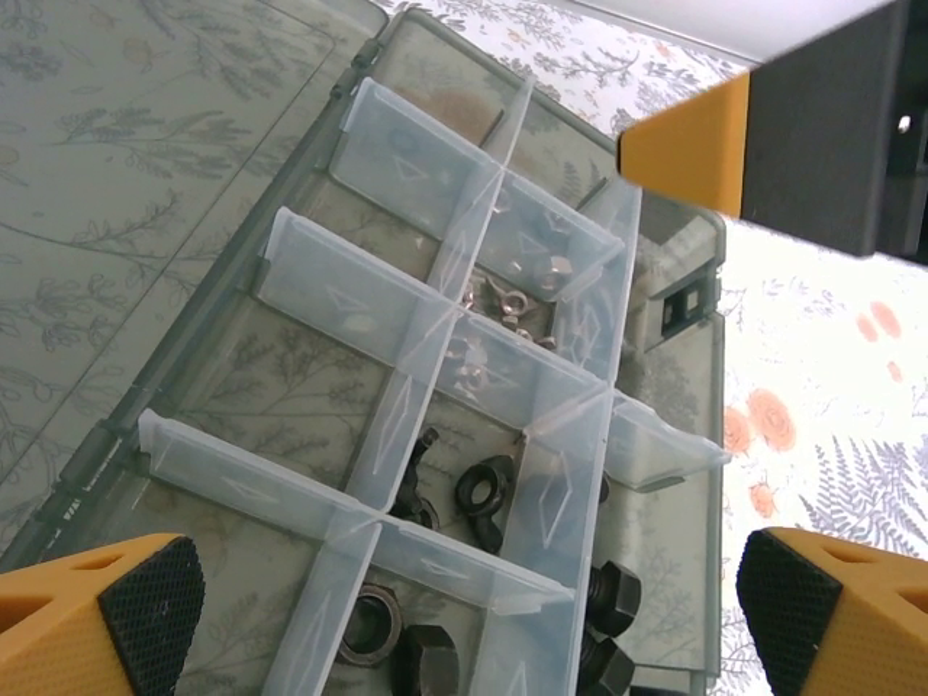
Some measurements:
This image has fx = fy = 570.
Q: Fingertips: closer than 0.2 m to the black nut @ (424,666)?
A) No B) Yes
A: B
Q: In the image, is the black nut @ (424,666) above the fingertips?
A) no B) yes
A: A
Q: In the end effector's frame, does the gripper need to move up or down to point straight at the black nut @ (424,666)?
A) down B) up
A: A
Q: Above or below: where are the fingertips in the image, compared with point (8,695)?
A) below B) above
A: B
